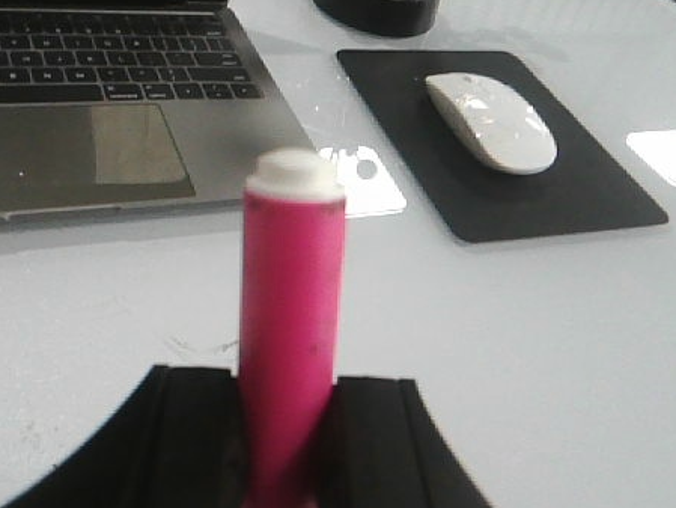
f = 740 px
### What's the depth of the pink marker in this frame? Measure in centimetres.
around 9.8 centimetres

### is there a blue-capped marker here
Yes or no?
no

